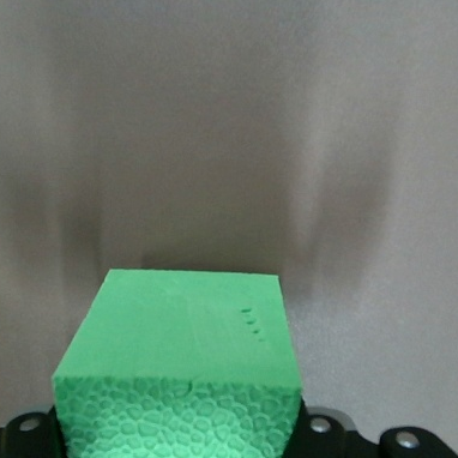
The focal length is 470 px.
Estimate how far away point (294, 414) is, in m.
0.109
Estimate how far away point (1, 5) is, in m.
0.152
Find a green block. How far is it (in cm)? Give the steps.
Pixel: (176, 380)
Opposite edges: (54, 387), (300, 387)
Size in the image = 300 - 54 = 246 px
True size ≈ 5.8 cm
Distance = focal length * true size / size in the image = 470 * 5.8 / 246 = 11.1 cm
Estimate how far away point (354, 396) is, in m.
0.179
